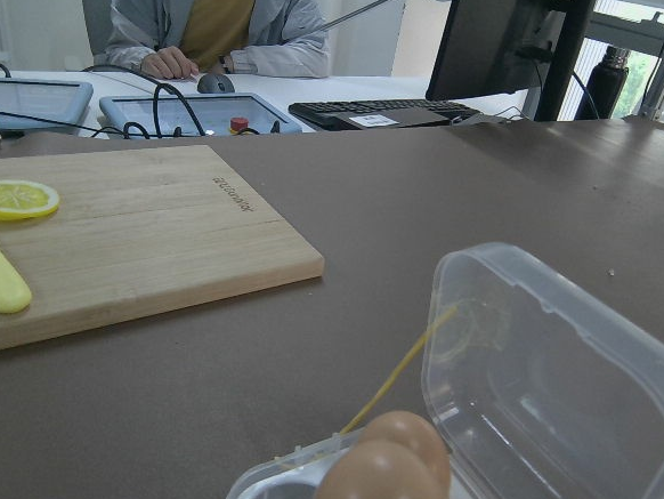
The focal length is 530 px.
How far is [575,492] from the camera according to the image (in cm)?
23.8

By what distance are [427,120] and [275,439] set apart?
2.669 feet

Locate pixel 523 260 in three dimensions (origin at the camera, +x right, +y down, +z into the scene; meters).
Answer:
(0.066, 0.004, 0.183)

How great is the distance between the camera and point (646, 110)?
1097 mm

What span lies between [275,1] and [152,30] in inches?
12.98

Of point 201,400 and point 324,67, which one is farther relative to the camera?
point 324,67

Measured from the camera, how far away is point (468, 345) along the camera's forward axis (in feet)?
0.757

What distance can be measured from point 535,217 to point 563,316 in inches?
16.95

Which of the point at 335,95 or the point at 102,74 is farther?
the point at 335,95

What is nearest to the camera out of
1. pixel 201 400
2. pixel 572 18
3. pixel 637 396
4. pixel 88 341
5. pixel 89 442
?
pixel 637 396

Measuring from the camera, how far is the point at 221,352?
1.050 ft

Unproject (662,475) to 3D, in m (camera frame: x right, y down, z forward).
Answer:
(0.103, 0.070, 0.162)

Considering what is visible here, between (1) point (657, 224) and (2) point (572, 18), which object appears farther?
(2) point (572, 18)

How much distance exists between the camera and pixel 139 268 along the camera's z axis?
353 mm

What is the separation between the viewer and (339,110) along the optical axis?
1.089 m

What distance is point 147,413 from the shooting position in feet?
0.896

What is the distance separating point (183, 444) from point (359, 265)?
0.211 m

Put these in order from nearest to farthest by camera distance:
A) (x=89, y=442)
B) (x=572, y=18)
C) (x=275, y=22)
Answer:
(x=89, y=442), (x=572, y=18), (x=275, y=22)

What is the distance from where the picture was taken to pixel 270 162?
58.8cm

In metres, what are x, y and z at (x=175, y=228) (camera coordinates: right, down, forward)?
(-0.119, -0.016, 0.404)

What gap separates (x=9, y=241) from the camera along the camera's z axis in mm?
357

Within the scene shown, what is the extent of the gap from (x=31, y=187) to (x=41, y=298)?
0.138 m

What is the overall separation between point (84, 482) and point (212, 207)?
25.0cm
